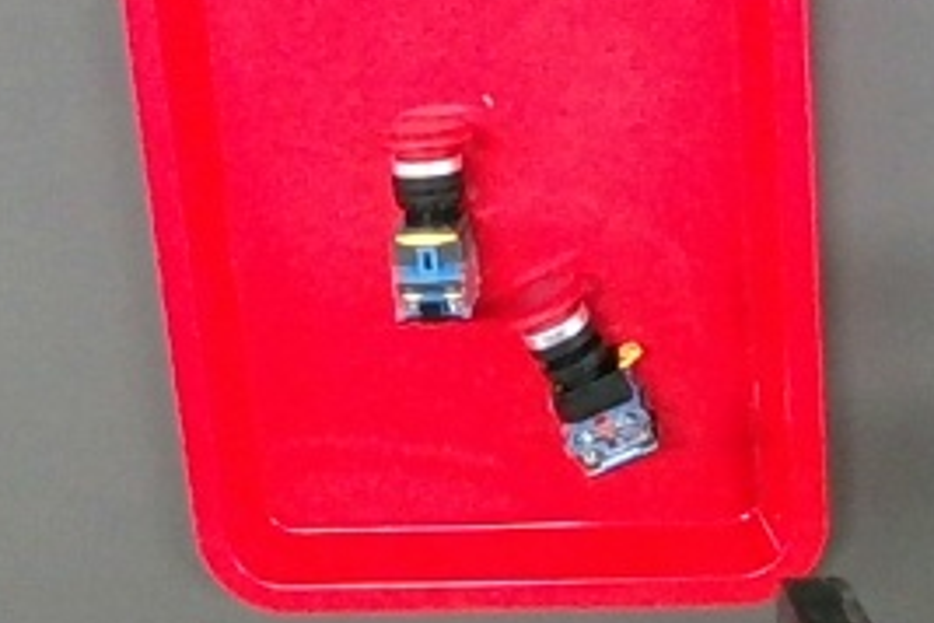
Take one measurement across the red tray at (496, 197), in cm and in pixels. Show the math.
Physical size ~ 26.8 cm
Opposite edges: (156, 215), (812, 181)
Size in pixels = sqrt((812 - 156)**2 + (215 - 181)**2) = 657 px
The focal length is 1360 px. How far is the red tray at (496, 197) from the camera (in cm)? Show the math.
Depth = focal length * physical size / size in pixels = 1360 * 26.8 / 657 = 55.5 cm
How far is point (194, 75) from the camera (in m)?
0.564
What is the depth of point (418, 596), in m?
0.580
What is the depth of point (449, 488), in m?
0.591
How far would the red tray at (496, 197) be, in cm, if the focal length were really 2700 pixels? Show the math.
Depth = focal length * physical size / size in pixels = 2700 * 26.8 / 657 = 110.1 cm
